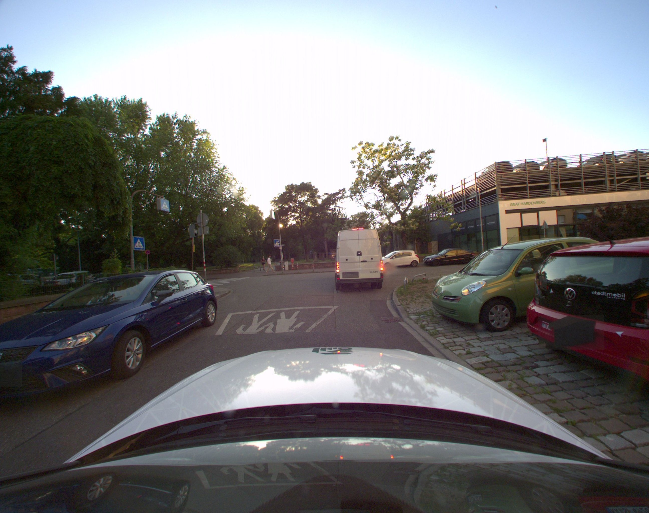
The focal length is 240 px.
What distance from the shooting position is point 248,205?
32599 millimetres

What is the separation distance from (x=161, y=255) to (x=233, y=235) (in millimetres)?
9330

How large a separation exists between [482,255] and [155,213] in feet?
107

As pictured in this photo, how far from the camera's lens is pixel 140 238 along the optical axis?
14662 mm

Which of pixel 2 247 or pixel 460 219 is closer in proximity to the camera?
pixel 2 247

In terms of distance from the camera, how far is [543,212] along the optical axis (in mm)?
24474

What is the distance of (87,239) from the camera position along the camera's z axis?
29524 mm

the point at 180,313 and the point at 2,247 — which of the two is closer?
the point at 180,313

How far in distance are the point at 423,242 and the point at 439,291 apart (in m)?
34.4

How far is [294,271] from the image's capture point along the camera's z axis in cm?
2490

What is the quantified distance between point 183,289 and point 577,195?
3435 cm

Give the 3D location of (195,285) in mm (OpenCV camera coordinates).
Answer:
(-3013, 684, 5474)

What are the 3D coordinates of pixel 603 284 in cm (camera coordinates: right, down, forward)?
(276, 29, 245)

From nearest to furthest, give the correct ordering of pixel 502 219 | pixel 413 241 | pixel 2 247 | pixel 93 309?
pixel 93 309
pixel 2 247
pixel 502 219
pixel 413 241

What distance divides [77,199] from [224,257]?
22003 millimetres

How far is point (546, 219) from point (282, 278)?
87.8 feet

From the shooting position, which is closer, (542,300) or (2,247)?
(542,300)

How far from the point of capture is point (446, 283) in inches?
205

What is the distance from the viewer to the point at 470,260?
19.3 feet

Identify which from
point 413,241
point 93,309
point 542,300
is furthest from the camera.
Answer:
point 413,241

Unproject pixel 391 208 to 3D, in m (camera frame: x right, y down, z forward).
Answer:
(6.08, -4.48, 23.50)

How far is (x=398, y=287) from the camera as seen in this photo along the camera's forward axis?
9656 mm

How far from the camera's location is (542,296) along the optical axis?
3124 millimetres
